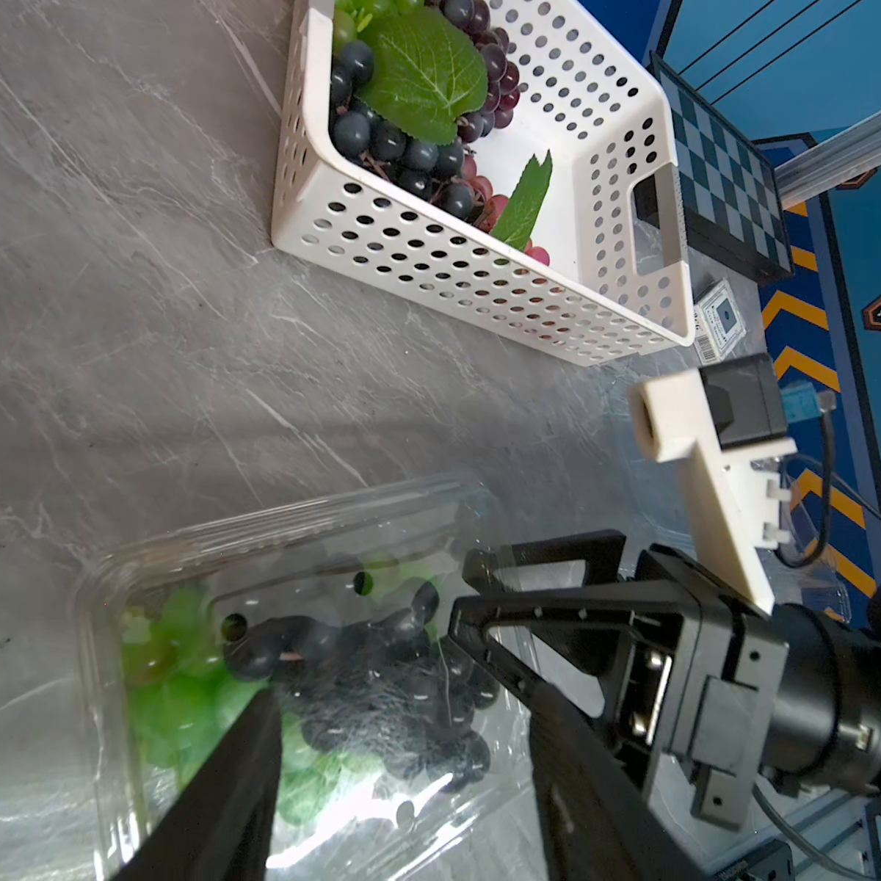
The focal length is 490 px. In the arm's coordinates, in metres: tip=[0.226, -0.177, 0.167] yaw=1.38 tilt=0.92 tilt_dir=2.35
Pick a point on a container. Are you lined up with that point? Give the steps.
Container: pixel (404, 747)
Going straight down, the gripper lands at: (204, 632)
Gap right in the picture ≈ 0.073 m
Gap up in the picture ≈ -0.044 m
Picture right, in the arm's axes = (cos(yaw), sin(yaw)) = (cos(1.38), sin(1.38)) = (0.190, 0.982)
Picture up, in the arm's axes = (-sin(yaw), cos(yaw)) = (-0.982, 0.190)
Move = gap right × picture right + gap up × picture up = 0.073 × (0.190, 0.982) + (-0.044) × (-0.982, 0.190) = (0.057, 0.063) m
Target = tip + move = (0.226, -0.177) + (0.057, 0.063) = (0.283, -0.114) m
Length of the move = √(0.057² + 0.063²) = 0.085 m
Lined up (within 0.02 m)? 0.085 ≥ 0.02, so no
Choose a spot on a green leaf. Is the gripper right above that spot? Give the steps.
Green leaf: pixel (428, 84)
Going straight down, the gripper lands at: (204, 632)
Gap right in the picture ≈ 0.070 m
Gap up in the picture ≈ 0.256 m
Picture right, in the arm's axes = (cos(yaw), sin(yaw)) = (cos(1.38), sin(1.38)) = (0.190, 0.982)
Picture up, in the arm's axes = (-sin(yaw), cos(yaw)) = (-0.982, 0.190)
Move = gap right × picture right + gap up × picture up = 0.070 × (0.190, 0.982) + 0.256 × (-0.982, 0.190) = (-0.238, 0.117) m
Target = tip + move = (0.226, -0.177) + (-0.238, 0.117) = (-0.012, -0.060) m
Length of the move = √((-0.238)² + 0.117²) = 0.265 m
Lined up (within 0.02 m)? 0.265 ≥ 0.02, so no
